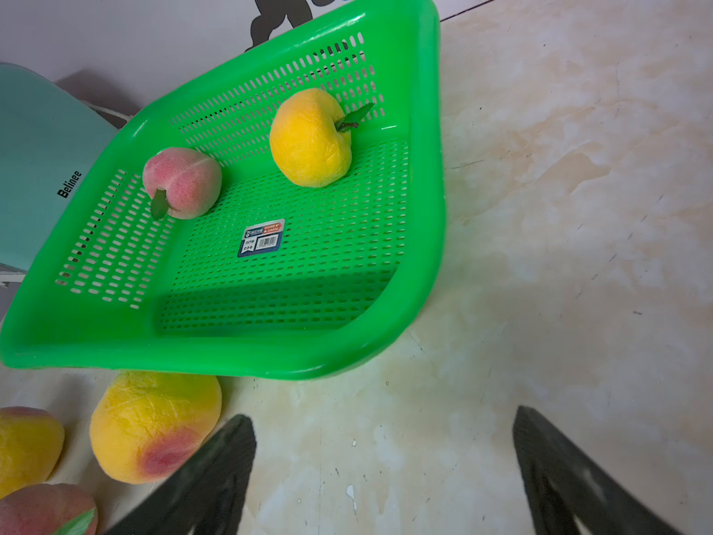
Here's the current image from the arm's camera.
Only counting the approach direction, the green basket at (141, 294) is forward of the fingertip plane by 20.7cm.
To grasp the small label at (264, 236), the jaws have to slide left.
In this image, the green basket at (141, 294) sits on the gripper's left.
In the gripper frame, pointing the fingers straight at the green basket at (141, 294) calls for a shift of 26.2cm to the left and 8.7cm down.
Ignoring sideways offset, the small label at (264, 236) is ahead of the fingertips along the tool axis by 22.3cm.
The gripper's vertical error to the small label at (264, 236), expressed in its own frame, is 3.0cm down.
